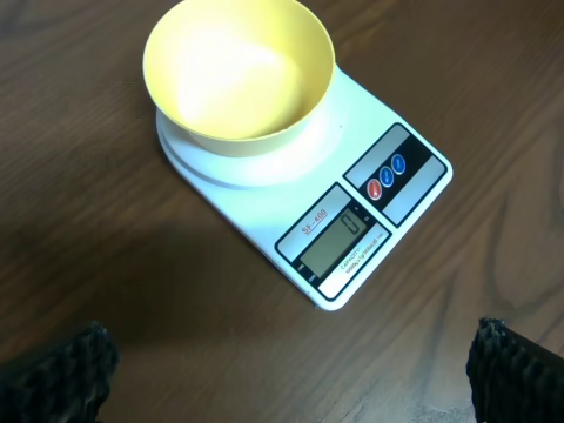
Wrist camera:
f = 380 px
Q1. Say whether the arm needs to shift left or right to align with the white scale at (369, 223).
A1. right

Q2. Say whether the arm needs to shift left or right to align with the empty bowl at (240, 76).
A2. left

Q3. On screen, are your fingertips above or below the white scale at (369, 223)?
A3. below

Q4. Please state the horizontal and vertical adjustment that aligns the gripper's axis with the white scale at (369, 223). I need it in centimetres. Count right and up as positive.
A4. [5.3, -5.6]

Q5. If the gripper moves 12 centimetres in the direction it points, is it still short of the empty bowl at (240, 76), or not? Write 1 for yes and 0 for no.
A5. 1

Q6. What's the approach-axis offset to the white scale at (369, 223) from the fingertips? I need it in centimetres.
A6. 17.2

